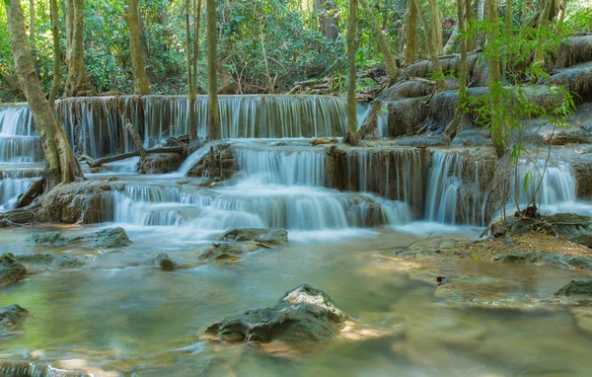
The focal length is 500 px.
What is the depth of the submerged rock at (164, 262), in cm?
581.2
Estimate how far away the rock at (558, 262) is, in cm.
539.1
